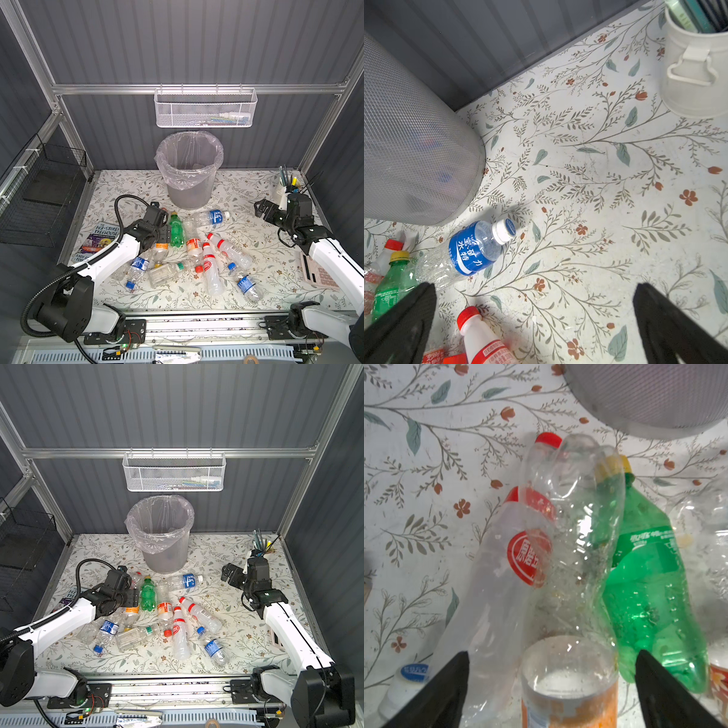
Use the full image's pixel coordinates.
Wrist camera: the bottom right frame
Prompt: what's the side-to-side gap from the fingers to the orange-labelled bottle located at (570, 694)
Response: 1.1 centimeters to the right

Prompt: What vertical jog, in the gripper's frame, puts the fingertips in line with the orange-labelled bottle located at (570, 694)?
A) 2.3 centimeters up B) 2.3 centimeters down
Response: B

